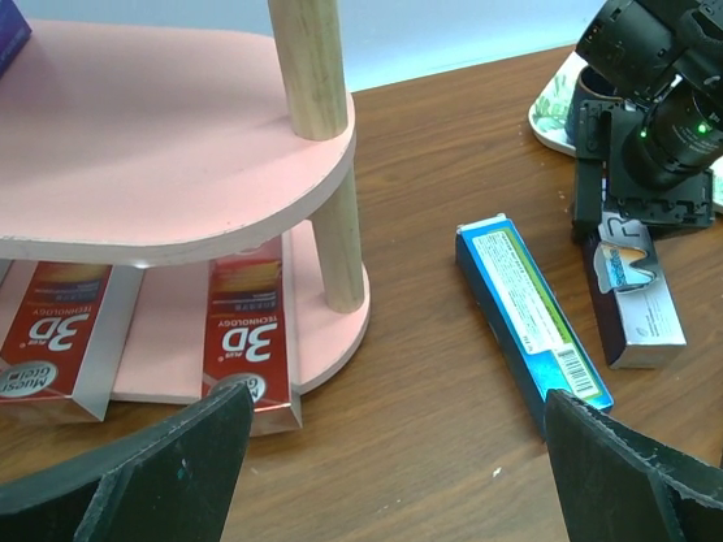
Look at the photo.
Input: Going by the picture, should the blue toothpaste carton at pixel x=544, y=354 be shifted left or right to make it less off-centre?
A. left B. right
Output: A
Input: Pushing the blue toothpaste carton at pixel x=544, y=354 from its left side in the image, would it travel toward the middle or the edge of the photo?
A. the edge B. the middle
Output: A
